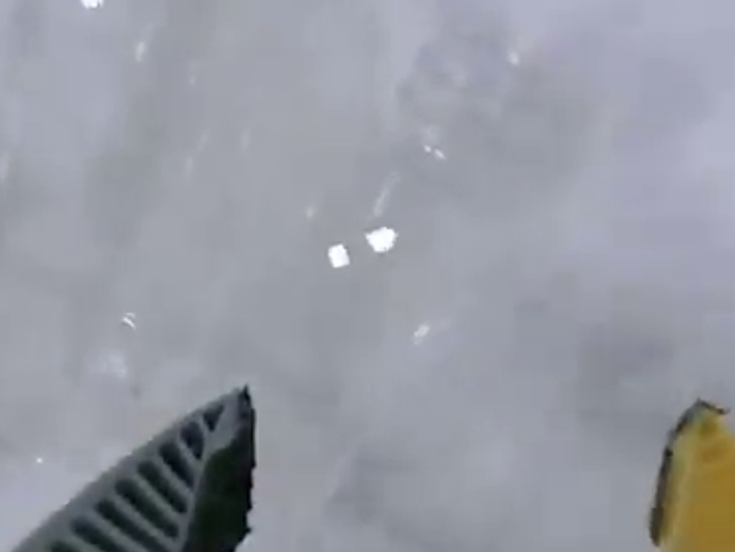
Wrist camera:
Compare the point at (62,423) with the point at (188,44): which one is closer to the camera? The point at (188,44).
How far does the point at (696,311) sit from the point at (492,108)? ~0.051 meters.
Judge whether the point at (84,425) lies more than 0.1 meters away from the camera. Write 1 for yes and 0 for no. 1
